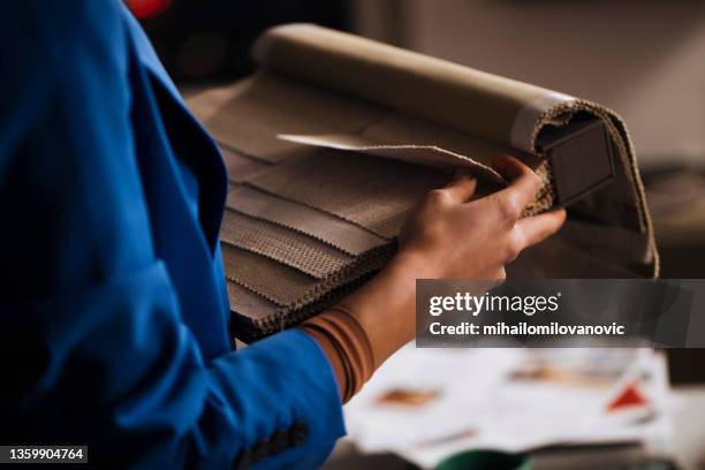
(1) Tell me the distance between the rolled fabric seen at (410, 82) and the spot at (65, 356). In mm, please. Digits only.
Solution: 499
(2) What depth does the camera see the rolled fabric seen at (410, 82) at? In mm, please. Digits only.
Solution: 1354
(3) Along the viewing direction, how far away is the spot at (219, 334)? In mm, please. Digits only.
Solution: 1103
(4) How far apart, point to point, are the spot at (219, 334) and the spot at (141, 105)? In mm, please. Digits only.
Solution: 193
(5) Report the depth value at the spot at (65, 356). In mm, please. Digits only.
Solution: 973
(6) How far is the spot at (141, 105) from me, looking through this camera? In mm, please. Digits only.
Solution: 1005
(7) The spot at (389, 328) is how far from the camera? In mm, please. Digits only.
Solution: 1112
